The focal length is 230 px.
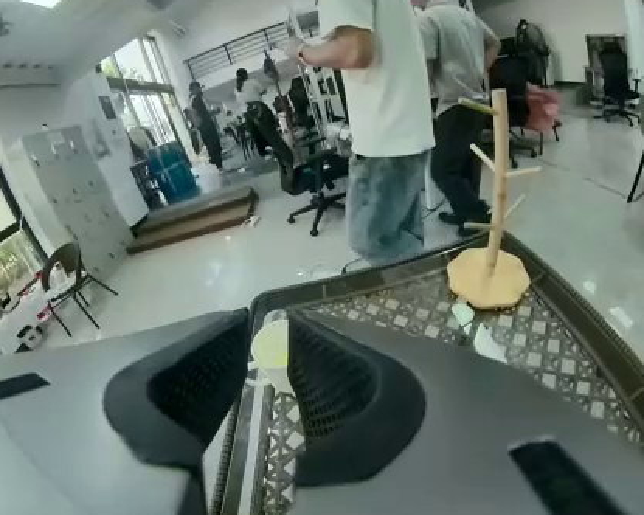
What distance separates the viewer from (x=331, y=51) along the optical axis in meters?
0.45

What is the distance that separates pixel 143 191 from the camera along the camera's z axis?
3.04 m

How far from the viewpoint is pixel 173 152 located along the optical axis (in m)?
2.84

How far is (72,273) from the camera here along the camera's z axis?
139.2 centimetres

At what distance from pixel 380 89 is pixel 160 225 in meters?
2.95

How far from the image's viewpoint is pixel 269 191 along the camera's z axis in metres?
2.78

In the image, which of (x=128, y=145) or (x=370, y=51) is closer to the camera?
(x=370, y=51)

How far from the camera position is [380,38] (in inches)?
17.45

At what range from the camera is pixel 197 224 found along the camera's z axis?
235.6cm

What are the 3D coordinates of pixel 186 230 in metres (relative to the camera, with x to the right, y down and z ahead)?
(-1.476, -0.249, 2.300)

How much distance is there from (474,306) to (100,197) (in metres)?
3.27

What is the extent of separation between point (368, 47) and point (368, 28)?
0.05 m

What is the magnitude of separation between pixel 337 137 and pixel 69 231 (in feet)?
8.96

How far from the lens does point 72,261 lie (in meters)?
1.36

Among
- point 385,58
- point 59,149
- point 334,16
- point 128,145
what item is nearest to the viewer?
point 334,16

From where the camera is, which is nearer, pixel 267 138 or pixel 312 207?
pixel 267 138

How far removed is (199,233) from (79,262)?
121.7 cm

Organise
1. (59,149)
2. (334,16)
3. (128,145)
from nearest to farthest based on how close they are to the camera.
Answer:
1. (334,16)
2. (59,149)
3. (128,145)

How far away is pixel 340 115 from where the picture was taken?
4.843 ft

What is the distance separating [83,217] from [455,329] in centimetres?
303.4

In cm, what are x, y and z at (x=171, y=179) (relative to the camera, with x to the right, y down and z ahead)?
(-229.3, -112.6, 295.6)

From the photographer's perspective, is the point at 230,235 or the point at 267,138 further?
the point at 230,235

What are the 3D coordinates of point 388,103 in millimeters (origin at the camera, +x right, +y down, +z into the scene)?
(195, -396, 537)
